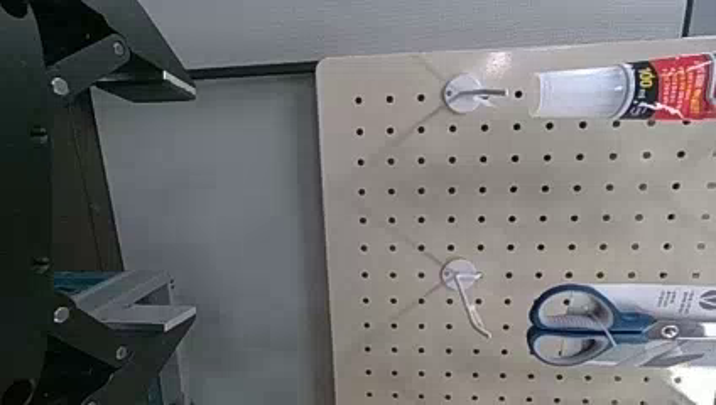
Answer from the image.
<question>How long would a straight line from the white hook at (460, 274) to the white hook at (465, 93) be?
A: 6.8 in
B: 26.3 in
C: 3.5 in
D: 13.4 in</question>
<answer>A</answer>
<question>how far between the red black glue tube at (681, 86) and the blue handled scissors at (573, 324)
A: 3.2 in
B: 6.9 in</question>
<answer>B</answer>
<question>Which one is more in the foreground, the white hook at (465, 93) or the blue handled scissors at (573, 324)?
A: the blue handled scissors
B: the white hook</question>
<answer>A</answer>
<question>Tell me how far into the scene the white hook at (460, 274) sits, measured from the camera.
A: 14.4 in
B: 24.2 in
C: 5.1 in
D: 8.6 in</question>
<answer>A</answer>
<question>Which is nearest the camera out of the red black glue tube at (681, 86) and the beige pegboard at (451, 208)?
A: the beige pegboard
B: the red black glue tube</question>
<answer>B</answer>
